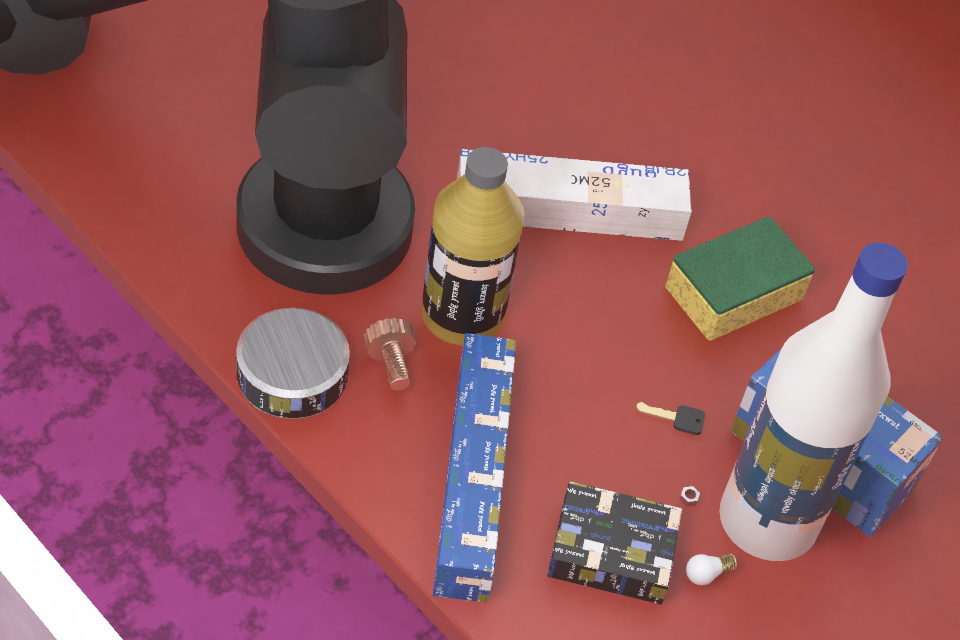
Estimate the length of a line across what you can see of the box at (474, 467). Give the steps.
Physical size ~ 4.0 cm
Edge pixels: (448, 464), (503, 471)
Size in the image = sqrt((503 - 448)**2 + (471 - 464)**2) = 55 px
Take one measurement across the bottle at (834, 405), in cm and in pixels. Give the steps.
Physical size ~ 7.4 cm
Edge pixels: (770, 376), (872, 423)
Size in the image = sqrt((872 - 770)**2 + (423 - 376)**2) = 112 px
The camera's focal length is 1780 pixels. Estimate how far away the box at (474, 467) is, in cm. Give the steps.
Distance from the camera = focal length * physical size / size in the image = 1780 * 4.0 / 55 = 129.5 cm
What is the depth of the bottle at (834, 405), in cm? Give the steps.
Distance from the camera = focal length * physical size / size in the image = 1780 * 7.4 / 112 = 117.6 cm
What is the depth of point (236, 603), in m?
2.04
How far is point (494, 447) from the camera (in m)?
1.29
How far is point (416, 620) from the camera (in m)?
2.05
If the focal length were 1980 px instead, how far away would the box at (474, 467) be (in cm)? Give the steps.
Distance from the camera = focal length * physical size / size in the image = 1980 * 4.0 / 55 = 144.0 cm
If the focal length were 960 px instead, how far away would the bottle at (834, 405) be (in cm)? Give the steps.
Distance from the camera = focal length * physical size / size in the image = 960 * 7.4 / 112 = 63.4 cm
